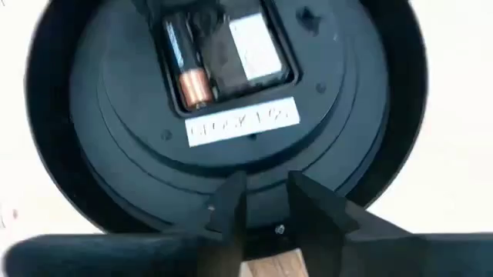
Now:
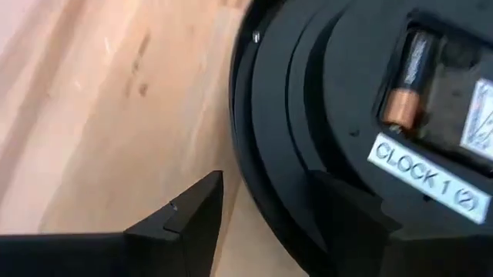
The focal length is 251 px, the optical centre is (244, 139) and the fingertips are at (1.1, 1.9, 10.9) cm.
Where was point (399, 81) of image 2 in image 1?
[175, 70]
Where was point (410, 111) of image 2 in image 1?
[203, 84]
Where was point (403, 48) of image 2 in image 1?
[161, 42]
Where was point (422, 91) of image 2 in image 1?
[202, 62]
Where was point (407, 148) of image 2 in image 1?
[212, 113]
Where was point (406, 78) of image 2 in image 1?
[178, 63]
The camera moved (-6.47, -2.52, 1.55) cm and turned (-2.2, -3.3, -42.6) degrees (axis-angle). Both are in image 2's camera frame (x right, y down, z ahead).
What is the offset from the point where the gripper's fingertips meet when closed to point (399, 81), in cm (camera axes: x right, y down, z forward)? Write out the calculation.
Same point in image 1: (175, 70)
Lens distortion: small
Corrected for the turn = (175, 70) rotated by (2.2, 3.3, 42.6) degrees = (257, 37)
Disparity in x = 257 - 399 = -142 px
Pixels from centre = 257 - 244 = 13 px
Depth = (focal length * move right - pixels from centre * move ahead) / disparity = (251 * (-6.47) - 13 * 1.55) / (-142) = (-1623.97 - 20.15) / (-142) = -1644.12 / (-142) = 11.6 cm
Right of the camera = (x - centre x) * depth / focal length = (399 - 244) * 11.6 / 251 = 7.2 cm
Down from the camera = (y - centre y) * depth / focal length = (81 - 139) * 11.6 / 251 = -2.7 cm
Offset = (right, down, depth) - fingertips = (7.2, -2.7, 11.6) - (1.1, 1.9, 10.9) = (6.1, -4.6, 0.7) cm
Between the fingers? no
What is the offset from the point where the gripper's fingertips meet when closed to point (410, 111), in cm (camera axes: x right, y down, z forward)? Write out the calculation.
Same point in image 1: (203, 84)
Lens distortion: small
Corrected for the turn = (203, 84) rotated by (2.2, 3.3, 42.6) degrees = (268, 67)
Disparity in x = 268 - 410 = -142 px
Pixels from centre = 268 - 244 = 24 px
Depth = (focal length * move right - pixels from centre * move ahead) / disparity = (251 * (-6.47) - 24 * 1.55) / (-142) = (-1623.97 - 37.2) / (-142) = -1661.17 / (-142) = 11.7 cm
Right of the camera: about 7.9 cm
Down from the camera: about -1.3 cm
Offset = (right, down, depth) - fingertips = (7.9, -1.3, 11.7) - (1.1, 1.9, 10.9) = (6.8, -3.2, 0.8) cm
Between the fingers? no
